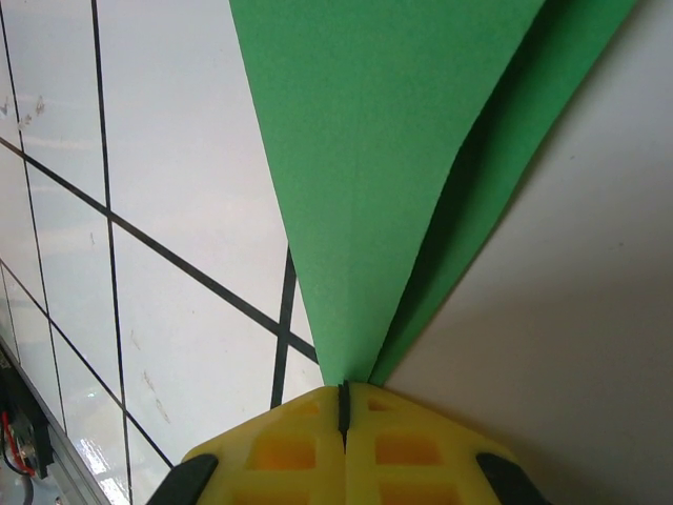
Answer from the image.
Input: closer to camera: the point at (x=385, y=351) or the point at (x=166, y=216)?
Output: The point at (x=385, y=351), I think.
Input: is the camera less than 32 centimeters away from the point at (x=136, y=184)
Output: Yes.
Input: What's the camera depth reading for the point at (x=437, y=157)?
Output: Estimated at 6.8 centimeters.
Input: What's the distance to the point at (x=283, y=56) from the camera position?
Output: Depth: 8.5 centimeters.
Input: what is distance of the point at (x=442, y=96) to the camera
Output: Estimated at 6.5 centimeters.
Input: Let me know whether the point at (x=272, y=76) is farther from the camera than 4 centimeters.
Output: Yes.
